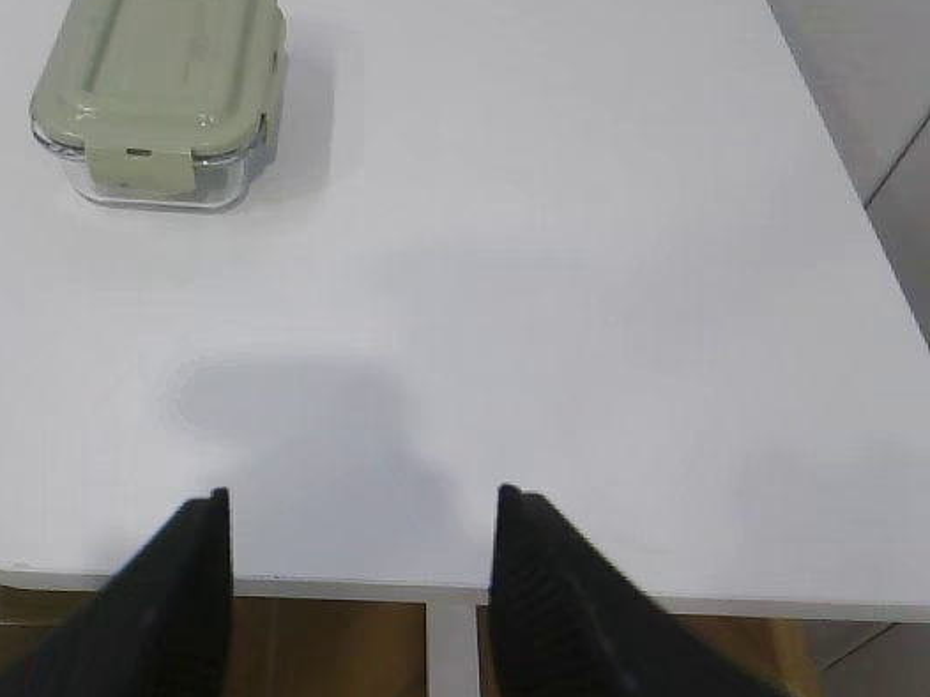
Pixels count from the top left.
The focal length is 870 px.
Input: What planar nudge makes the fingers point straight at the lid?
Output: Left 8.1 centimetres, then up 3.6 centimetres
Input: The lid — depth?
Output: 38.2 centimetres
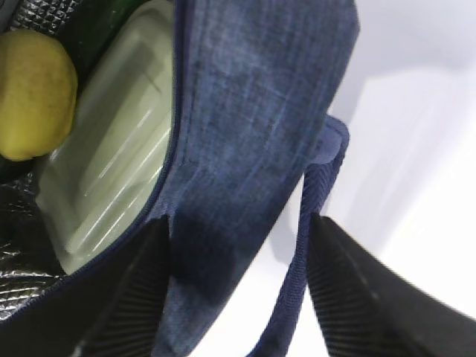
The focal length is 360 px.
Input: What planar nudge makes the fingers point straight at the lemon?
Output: Left 9.6 centimetres, then up 3.6 centimetres
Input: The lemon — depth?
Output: 18.3 centimetres
